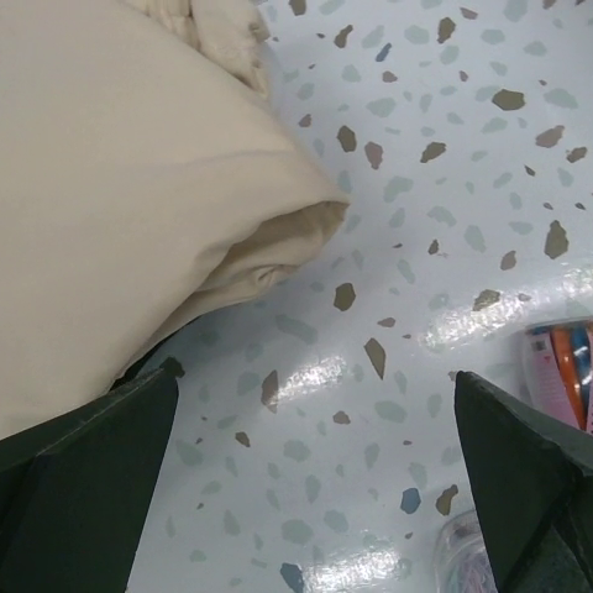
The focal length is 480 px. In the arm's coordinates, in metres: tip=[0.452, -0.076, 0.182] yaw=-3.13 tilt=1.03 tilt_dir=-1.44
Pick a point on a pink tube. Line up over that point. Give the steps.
Pink tube: pixel (573, 377)
Spot straight below the gripper: (375, 384)
Offset right in the image: about 0.111 m
Offset up in the image: about 0.002 m
Image right, in the arm's axes = (cos(yaw), sin(yaw)) = (cos(-3.13), sin(-3.13)) = (-1.000, -0.012)
Image up, in the arm's axes = (-sin(yaw), cos(yaw)) = (0.012, -1.000)
Move = offset right * image right + offset up * image up = 0.111 * (-1.000, -0.012) + 0.002 * (0.012, -1.000) = (-0.111, -0.003) m
Target = tip + move = (0.452, -0.076) + (-0.111, -0.003) = (0.341, -0.079) m
Distance to move = sqrt((-0.111)^2 + (-0.003)^2) = 0.111 m
Lined up before the move (within 0.02 m)? 0.111 >= 0.02, so no
